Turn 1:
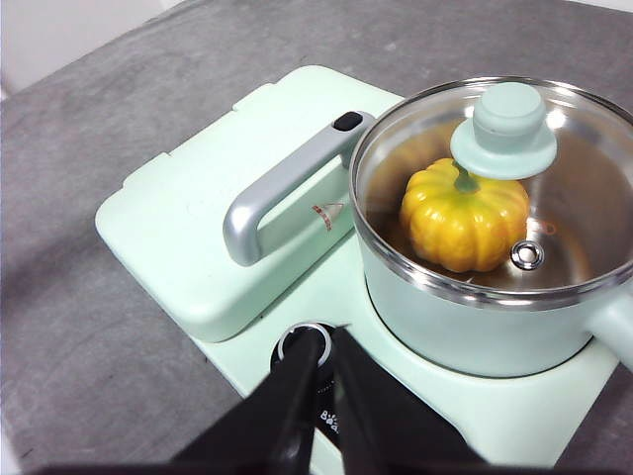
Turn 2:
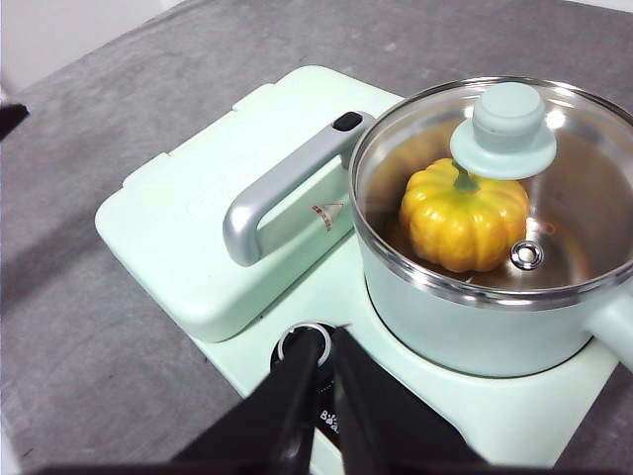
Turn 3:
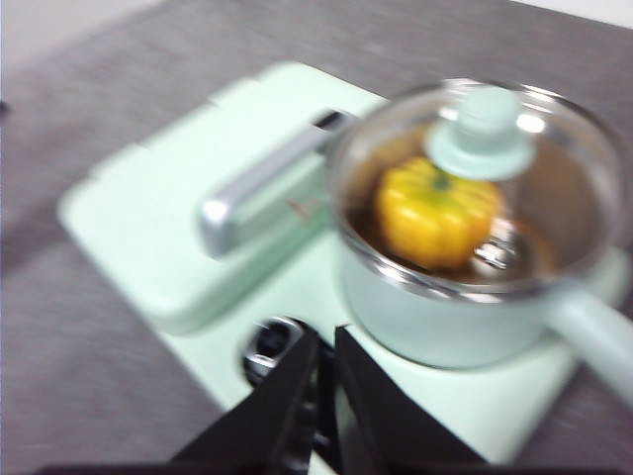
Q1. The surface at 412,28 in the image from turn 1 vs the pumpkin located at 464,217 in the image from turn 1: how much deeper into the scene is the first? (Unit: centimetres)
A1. Roughly 35.7 centimeters.

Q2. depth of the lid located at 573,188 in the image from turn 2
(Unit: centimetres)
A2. Roughly 27.5 centimeters.

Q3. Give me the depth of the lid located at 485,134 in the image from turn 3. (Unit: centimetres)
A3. Roughly 20.7 centimeters.

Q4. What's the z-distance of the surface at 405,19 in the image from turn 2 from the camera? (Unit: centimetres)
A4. Roughly 64.9 centimeters.

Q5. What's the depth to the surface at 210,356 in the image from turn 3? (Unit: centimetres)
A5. Roughly 28.7 centimeters.

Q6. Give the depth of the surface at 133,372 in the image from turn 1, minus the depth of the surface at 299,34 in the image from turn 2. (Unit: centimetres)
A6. -31.5 centimeters.

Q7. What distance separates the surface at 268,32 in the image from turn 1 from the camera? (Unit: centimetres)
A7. Roughly 69.4 centimeters.

